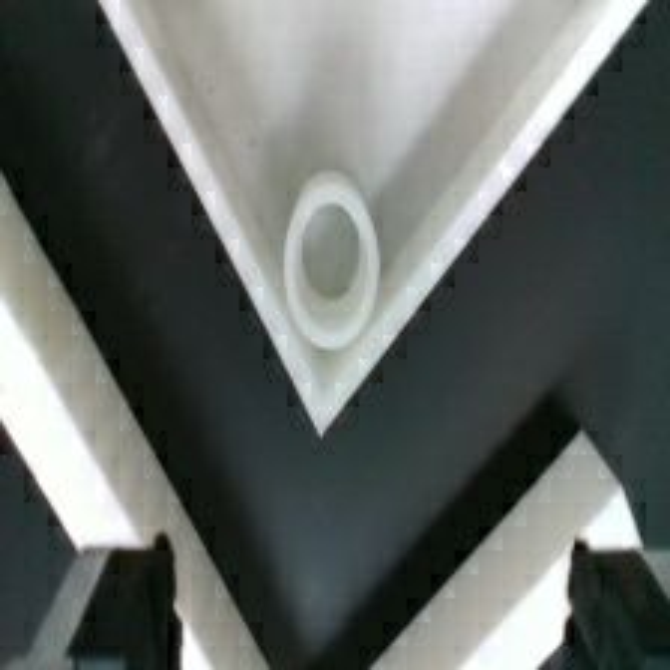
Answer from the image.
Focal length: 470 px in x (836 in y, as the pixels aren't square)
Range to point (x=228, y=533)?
205mm
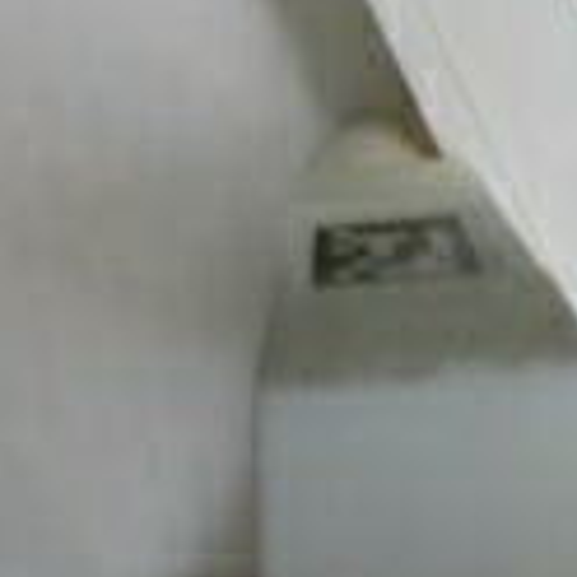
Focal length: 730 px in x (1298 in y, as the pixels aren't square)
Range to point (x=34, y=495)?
162mm
